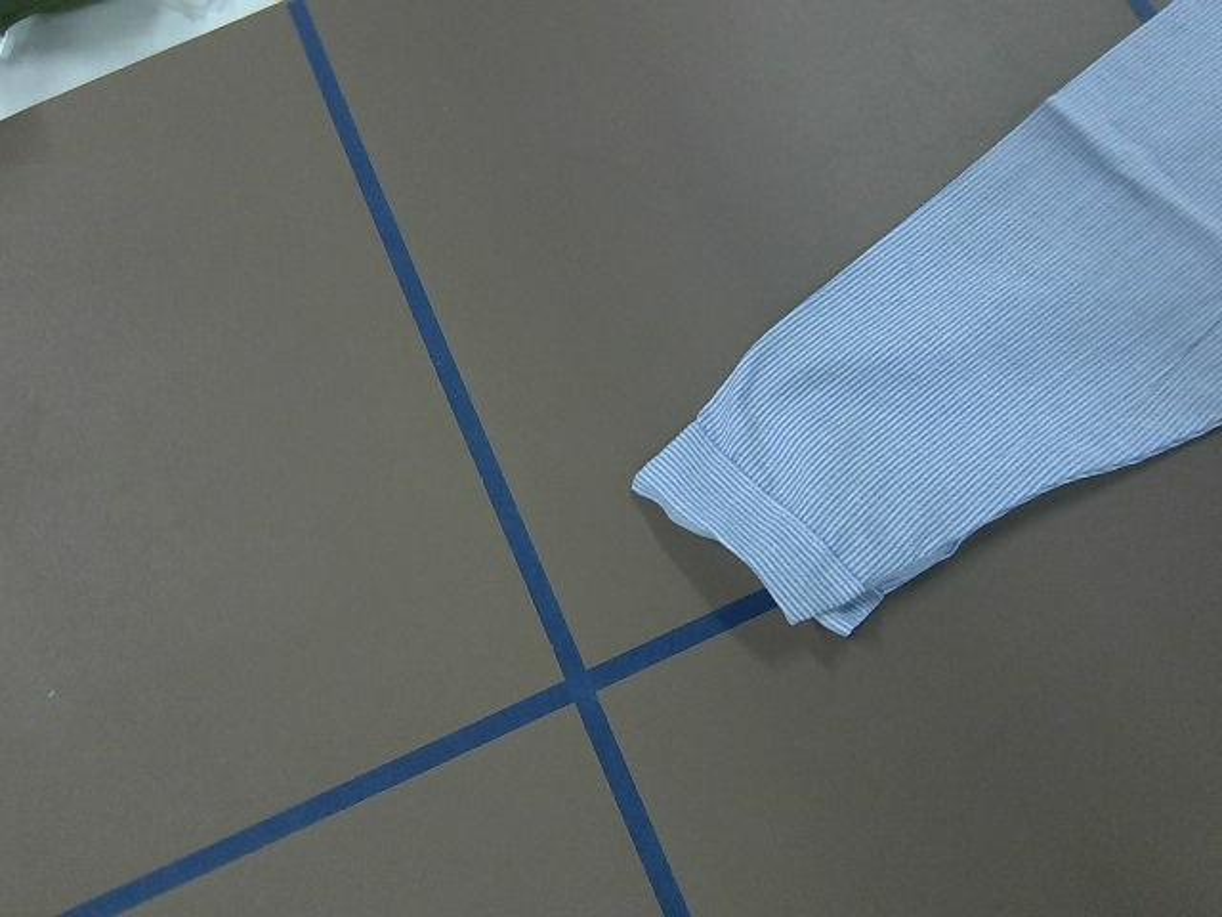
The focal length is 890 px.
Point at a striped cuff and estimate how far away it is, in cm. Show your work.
Position in the image: (694, 478)
Edge pixels: (661, 451), (850, 629)
Apparent span = sqrt((850 - 661)^2 + (629 - 451)^2) = 260 px
Real span: about 11.2 cm
Depth = focal length * real span / apparent span = 890 * 11.2 / 260 = 38.3 cm
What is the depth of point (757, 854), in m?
0.363
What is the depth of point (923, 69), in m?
0.453
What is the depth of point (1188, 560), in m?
0.383
